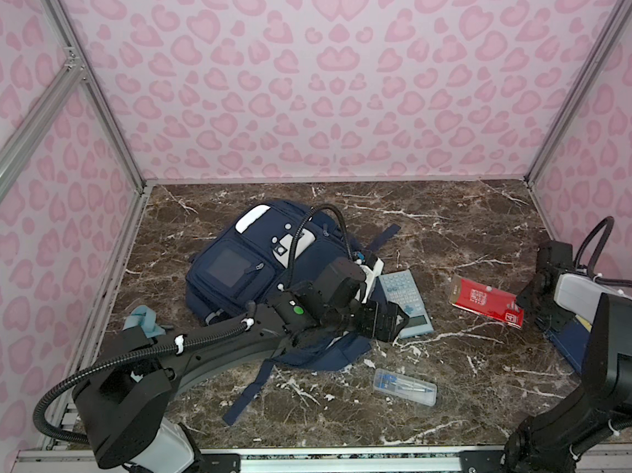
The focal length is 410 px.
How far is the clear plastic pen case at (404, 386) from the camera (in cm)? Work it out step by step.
Actual size ≈ 13.4 cm
Edge pixels: (372, 377), (437, 396)
Apparent size = √((437 − 372)² + (396 − 377)²) = 68 px
Depth = focal length × actual size ÷ apparent size = 410 × 13.4 ÷ 68 = 80.8 cm
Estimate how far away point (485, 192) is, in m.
1.20
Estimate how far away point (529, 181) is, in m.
1.25
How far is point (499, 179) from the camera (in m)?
1.24
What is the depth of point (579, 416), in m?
0.54
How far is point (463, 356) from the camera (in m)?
0.90
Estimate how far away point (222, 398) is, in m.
0.84
